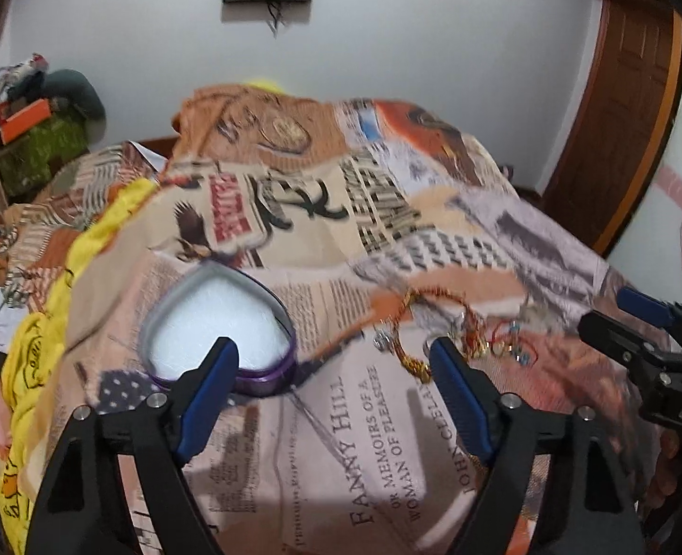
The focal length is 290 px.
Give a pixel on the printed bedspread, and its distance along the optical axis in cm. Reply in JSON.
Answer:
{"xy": [357, 433], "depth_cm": 12.3}

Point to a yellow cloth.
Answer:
(50, 315)

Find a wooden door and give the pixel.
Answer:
(617, 126)

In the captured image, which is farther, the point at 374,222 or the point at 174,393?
the point at 374,222

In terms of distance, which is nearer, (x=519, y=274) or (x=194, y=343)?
(x=194, y=343)

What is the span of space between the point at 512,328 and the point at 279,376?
0.539 feet

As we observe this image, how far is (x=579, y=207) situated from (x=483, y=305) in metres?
2.046

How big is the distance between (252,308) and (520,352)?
0.185m

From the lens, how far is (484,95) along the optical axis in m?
1.310

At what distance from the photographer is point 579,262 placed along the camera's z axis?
31.1cm

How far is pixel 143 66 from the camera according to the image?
0.876m

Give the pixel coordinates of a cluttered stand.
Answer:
(35, 140)

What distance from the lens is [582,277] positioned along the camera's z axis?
0.916ft

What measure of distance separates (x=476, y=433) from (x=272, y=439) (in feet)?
0.396

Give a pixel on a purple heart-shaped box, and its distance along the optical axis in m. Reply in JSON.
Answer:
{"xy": [220, 324], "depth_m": 0.176}

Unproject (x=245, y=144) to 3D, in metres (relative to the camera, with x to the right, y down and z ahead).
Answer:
(-0.181, -0.253, 0.490)

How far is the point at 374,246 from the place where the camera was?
275 millimetres

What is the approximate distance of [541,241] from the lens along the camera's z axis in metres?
0.330

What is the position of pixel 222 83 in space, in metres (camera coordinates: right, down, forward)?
(-0.567, -0.931, 1.084)

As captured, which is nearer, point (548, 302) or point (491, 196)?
point (548, 302)

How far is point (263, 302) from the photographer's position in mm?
191

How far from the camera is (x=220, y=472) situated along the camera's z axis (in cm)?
12.4
